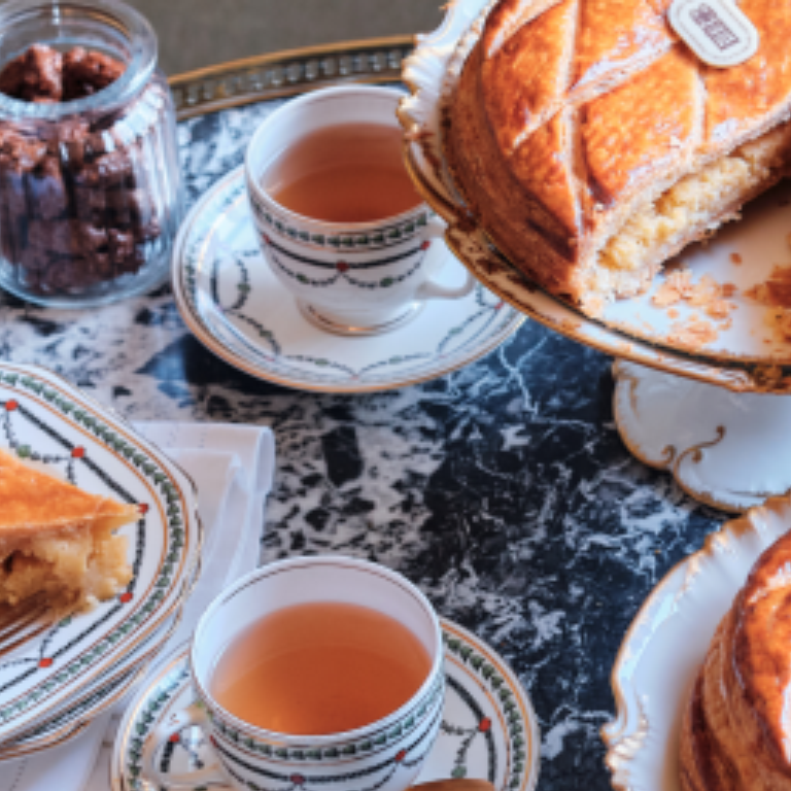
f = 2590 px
how far away is the decorative gold rim plate at (295, 341) from the camera in this shot
(Unit: mm) No need to be exact. Write numbers in words. Answer: One thousand ten millimetres
How far does the camera sit from the teacup at (307, 758) (mm)? No need to be exact. Write numbers in words. Answer: Eight hundred twelve millimetres
If I'm looking through this camera, how far away is pixel (106, 60) (mm)? No need to be exact. Write numbers in words. Answer: Nine hundred ninety-nine millimetres
Give me the depth of pixel (594, 443). (Unit: mm) No need to be exact. Write numbers in words. Answer: Nine hundred ninety-nine millimetres
Is pixel (554, 783) less than 1300 millimetres away from where the picture was taken? (Y/N) Answer: Y
How far away does pixel (186, 390) sit from the point where this was shot (mm)? No need to be exact. Write numbers in words. Answer: One thousand seventeen millimetres
What distance is there between the decorative gold rim plate at (295, 341) and pixel (554, 783) (mm)? No need to be exact. Write numbers in words. Answer: Two hundred twenty-five millimetres
